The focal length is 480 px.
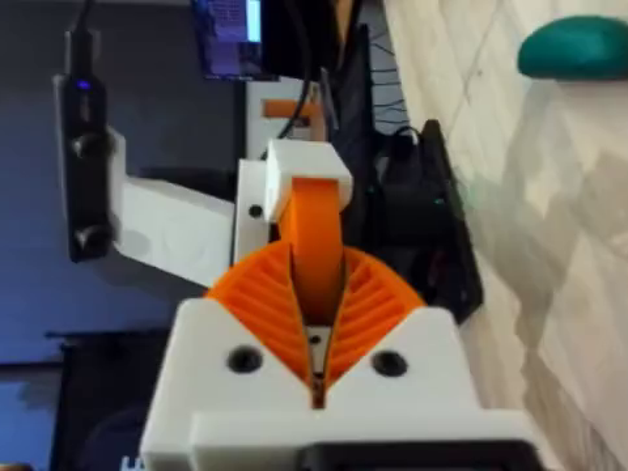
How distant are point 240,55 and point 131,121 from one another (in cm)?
57.9

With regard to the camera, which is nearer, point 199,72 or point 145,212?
point 145,212

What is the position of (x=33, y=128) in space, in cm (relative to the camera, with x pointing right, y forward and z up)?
(-96.6, 162.8, 36.8)

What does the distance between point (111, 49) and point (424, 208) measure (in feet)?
5.24

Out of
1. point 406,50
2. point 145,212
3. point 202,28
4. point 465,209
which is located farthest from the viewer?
point 202,28

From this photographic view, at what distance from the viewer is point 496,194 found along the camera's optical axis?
0.38 meters

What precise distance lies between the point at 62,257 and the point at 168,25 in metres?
0.90

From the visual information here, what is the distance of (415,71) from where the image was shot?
55.8 cm

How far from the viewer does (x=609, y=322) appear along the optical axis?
10.18 inches

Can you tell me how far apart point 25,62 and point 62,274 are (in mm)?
741

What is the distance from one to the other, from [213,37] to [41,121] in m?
0.77

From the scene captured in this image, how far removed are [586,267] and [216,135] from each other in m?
1.57

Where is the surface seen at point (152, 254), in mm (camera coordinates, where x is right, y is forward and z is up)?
(-110, 325, -13)

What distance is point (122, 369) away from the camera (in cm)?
170.7

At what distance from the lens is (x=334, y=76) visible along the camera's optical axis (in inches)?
39.09

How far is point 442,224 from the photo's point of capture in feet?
1.41

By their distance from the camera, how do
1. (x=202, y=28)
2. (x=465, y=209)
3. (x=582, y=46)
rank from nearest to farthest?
1. (x=582, y=46)
2. (x=465, y=209)
3. (x=202, y=28)

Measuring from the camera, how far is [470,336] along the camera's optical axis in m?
0.42

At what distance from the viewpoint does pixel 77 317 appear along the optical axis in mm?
1702

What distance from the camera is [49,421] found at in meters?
1.69

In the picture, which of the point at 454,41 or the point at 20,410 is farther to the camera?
the point at 20,410

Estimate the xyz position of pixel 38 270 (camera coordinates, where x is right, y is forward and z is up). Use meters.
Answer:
(-0.966, 1.666, -0.121)

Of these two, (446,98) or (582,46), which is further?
(446,98)
